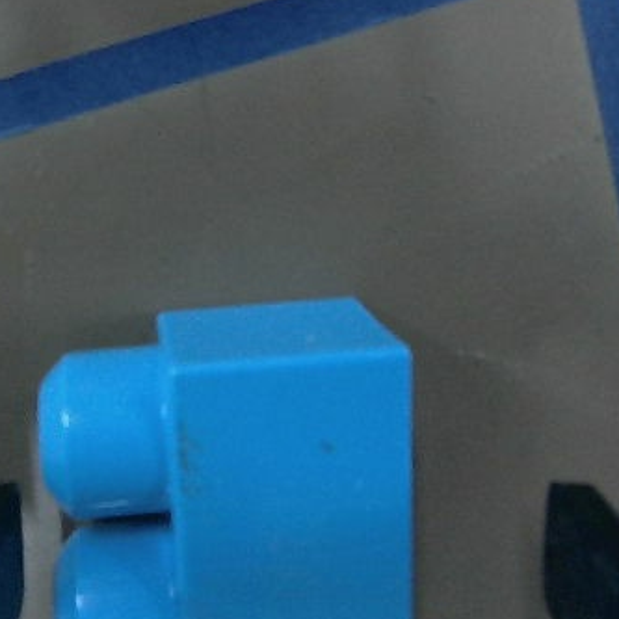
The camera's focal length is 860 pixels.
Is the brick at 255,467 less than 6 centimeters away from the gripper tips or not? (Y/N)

Y

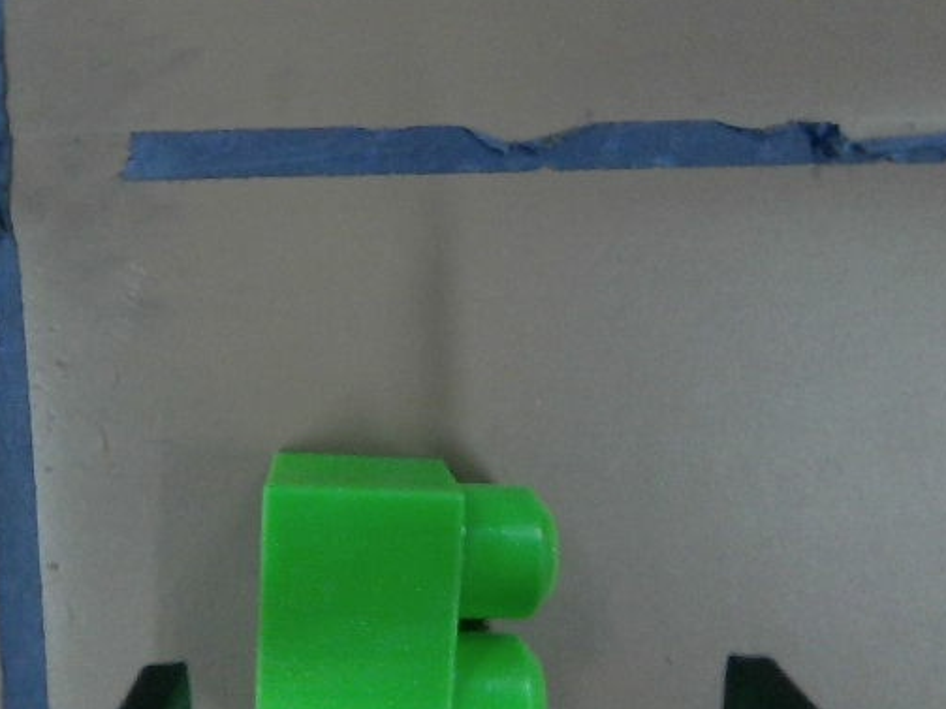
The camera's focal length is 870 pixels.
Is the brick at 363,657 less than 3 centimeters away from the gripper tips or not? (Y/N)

Y

